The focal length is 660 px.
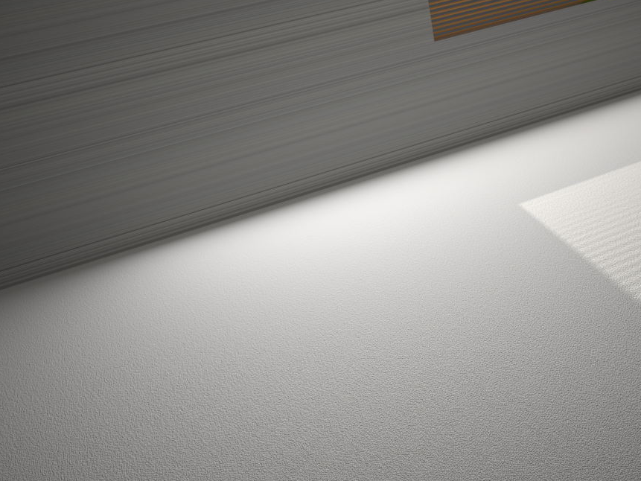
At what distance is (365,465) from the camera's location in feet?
5.42

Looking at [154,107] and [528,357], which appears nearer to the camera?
[528,357]

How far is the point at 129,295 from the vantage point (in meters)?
2.95

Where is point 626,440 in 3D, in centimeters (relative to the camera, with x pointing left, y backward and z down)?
(-71, -154, 46)

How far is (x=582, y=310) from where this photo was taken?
2.08 m

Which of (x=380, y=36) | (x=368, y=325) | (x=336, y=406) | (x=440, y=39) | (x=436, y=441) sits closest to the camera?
(x=436, y=441)

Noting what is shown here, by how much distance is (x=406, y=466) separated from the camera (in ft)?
5.31

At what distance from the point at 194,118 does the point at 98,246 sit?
2.75 ft

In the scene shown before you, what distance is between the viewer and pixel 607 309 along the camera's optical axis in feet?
6.74

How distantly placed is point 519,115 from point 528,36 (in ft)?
1.61

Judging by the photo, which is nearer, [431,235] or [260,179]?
[431,235]

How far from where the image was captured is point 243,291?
2.74 m

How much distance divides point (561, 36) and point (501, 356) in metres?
2.87

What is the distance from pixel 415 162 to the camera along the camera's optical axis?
3.93 metres

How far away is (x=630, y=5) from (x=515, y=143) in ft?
4.37

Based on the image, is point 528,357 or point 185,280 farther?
point 185,280

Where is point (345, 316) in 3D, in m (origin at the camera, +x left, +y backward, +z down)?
(-0.09, -2.37, 0.27)

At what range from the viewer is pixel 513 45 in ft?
13.1

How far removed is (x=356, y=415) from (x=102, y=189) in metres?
2.12

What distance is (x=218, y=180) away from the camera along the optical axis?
142 inches

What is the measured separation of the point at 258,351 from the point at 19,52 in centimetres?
194

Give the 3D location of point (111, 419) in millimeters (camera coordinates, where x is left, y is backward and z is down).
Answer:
(645, -2080, 550)

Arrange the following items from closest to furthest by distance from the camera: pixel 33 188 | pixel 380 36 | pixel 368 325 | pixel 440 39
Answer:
1. pixel 368 325
2. pixel 33 188
3. pixel 380 36
4. pixel 440 39
